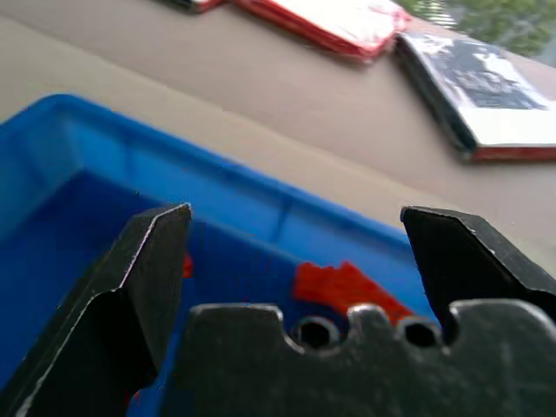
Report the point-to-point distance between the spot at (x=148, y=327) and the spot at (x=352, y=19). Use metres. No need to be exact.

0.47 meters

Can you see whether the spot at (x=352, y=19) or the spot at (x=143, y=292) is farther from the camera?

the spot at (x=352, y=19)

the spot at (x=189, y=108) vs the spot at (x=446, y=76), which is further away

the spot at (x=446, y=76)

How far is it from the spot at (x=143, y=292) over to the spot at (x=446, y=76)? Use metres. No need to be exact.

0.44 meters

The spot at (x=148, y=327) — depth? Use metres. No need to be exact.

0.06 meters

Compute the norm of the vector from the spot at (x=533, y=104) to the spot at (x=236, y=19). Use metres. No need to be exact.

0.36 meters

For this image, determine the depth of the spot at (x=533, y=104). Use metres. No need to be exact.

0.39 meters

